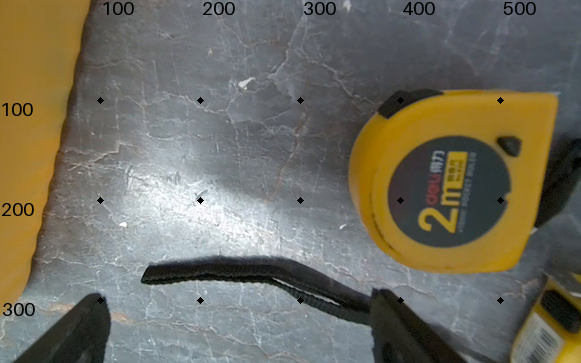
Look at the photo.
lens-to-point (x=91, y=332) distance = 8.0 centimetres
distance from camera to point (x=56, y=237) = 15.1 centimetres
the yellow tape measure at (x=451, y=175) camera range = 10.6 centimetres
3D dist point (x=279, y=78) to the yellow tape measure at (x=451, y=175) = 6.9 centimetres
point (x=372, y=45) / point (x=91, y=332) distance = 13.1 centimetres
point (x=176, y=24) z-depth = 11.6 centimetres
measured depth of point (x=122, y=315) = 16.4 centimetres
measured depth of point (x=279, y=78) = 12.2 centimetres
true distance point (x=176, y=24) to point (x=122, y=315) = 15.2 centimetres
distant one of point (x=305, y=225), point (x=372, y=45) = point (x=305, y=225)
